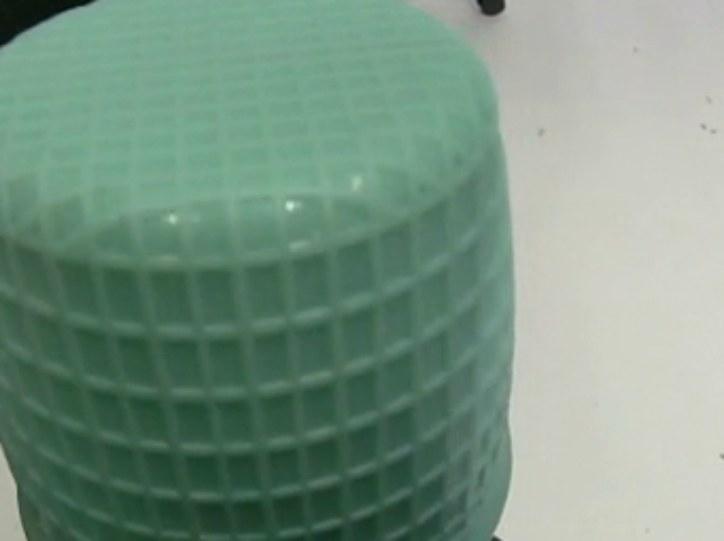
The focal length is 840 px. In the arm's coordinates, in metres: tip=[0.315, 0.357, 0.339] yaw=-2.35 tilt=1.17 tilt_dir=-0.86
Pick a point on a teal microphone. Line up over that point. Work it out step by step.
Teal microphone: pixel (228, 287)
Going straight down, the gripper lands at: (294, 485)
Error right in the image: about -0.019 m
Error up in the image: about -0.003 m
Image right, in the arm's axes = (cos(yaw), sin(yaw)) = (cos(-2.35), sin(-2.35)) = (-0.703, -0.711)
Image up, in the arm's axes = (-sin(yaw), cos(yaw)) = (0.711, -0.703)
Move = error right * image right + error up * image up = -0.019 * (-0.703, -0.711) + (-0.003) * (0.711, -0.703) = (0.011, 0.016) m
New position = tip + move = (0.315, 0.357) + (0.011, 0.016) = (0.326, 0.373) m
Length of the move = sqrt(0.011^2 + 0.016^2) = 0.019 m
Already lined up (within 0.02 m)? 0.019 < 0.02, so yes
